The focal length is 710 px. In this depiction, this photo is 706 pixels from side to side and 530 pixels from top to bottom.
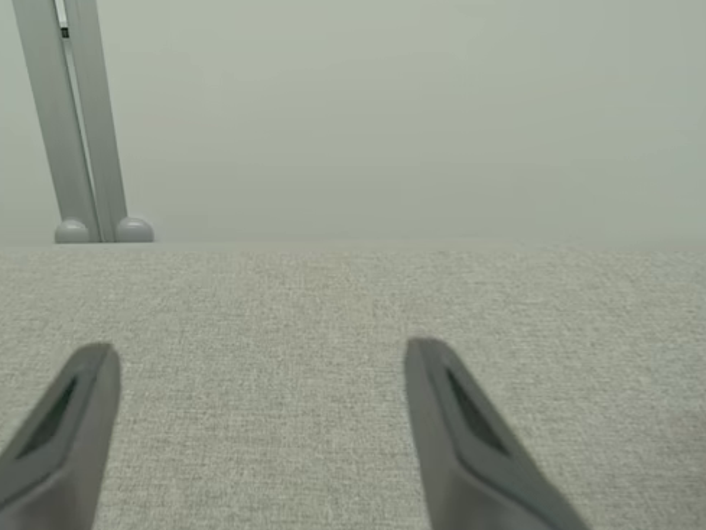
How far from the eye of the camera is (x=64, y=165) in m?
0.707

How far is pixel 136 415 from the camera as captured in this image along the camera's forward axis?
268 millimetres

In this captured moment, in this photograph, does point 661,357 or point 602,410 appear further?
point 661,357

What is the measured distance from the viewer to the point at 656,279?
0.394m

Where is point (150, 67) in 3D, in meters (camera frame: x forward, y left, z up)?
(0.670, 0.193, 0.189)

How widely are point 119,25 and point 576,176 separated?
0.471 meters

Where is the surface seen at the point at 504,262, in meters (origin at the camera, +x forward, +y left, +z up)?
(0.410, -0.081, 0.001)

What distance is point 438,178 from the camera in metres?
0.751

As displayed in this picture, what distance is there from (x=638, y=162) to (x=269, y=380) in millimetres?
583

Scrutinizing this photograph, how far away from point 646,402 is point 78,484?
0.261 m

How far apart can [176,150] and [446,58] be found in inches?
10.75

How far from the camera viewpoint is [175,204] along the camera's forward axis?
741 mm

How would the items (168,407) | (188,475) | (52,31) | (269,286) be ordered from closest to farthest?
(188,475), (168,407), (269,286), (52,31)

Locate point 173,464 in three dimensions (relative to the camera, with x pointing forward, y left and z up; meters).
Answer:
(0.247, 0.064, -0.072)

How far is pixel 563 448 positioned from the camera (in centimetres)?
26.9

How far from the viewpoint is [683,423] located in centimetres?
28.6

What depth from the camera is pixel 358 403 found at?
0.930ft

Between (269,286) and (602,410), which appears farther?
(269,286)

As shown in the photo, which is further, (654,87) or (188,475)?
(654,87)

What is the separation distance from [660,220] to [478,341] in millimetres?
541

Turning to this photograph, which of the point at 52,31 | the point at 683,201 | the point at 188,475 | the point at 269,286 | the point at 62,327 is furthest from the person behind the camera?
the point at 683,201

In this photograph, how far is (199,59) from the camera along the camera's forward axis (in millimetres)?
672

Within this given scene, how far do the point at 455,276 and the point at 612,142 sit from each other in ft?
1.408
